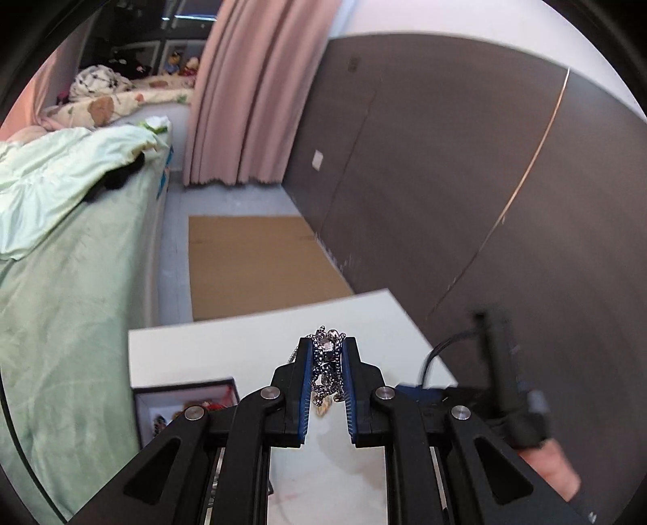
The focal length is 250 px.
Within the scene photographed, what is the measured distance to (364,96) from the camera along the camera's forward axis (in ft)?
3.02

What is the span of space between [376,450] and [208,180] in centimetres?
167.1

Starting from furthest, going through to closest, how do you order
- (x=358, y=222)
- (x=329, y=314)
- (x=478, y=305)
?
(x=358, y=222)
(x=478, y=305)
(x=329, y=314)

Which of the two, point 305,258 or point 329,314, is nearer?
point 329,314

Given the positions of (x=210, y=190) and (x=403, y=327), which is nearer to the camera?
(x=403, y=327)

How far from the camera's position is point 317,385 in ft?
0.40

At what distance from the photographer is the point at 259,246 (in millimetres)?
1187

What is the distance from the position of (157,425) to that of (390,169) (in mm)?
1007

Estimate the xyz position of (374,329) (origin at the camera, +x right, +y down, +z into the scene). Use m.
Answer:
(0.081, 0.080, 0.400)

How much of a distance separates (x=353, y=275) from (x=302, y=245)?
0.34m

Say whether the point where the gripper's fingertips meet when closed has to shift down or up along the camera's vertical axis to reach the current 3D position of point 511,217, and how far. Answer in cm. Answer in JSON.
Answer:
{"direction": "up", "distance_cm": 20.7}

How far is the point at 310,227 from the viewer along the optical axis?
1.45 meters

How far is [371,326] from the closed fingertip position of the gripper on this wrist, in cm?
28.4

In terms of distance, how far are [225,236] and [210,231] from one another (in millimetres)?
85

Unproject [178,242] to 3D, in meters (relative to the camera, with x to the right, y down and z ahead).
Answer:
(-0.698, -0.186, 1.028)

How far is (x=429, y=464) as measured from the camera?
0.05 m

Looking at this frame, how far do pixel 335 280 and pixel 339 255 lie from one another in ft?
0.46

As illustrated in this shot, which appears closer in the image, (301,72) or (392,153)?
(392,153)

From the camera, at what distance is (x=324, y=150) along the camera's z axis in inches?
49.20

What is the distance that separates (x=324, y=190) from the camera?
4.202ft

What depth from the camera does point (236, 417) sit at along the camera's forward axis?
0.07 metres

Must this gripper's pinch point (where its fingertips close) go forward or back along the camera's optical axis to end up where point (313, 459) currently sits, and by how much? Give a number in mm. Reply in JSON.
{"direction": "forward", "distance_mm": 95}

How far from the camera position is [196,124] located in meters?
1.09

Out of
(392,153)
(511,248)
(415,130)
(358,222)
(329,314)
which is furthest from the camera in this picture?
(358,222)

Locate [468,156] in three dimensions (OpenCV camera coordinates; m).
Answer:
(0.437, -0.382, 0.598)

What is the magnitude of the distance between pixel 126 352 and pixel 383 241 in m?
0.91

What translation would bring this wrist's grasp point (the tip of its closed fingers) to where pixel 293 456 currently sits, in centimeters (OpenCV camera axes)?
(-3.4, 15.8, 9.1)
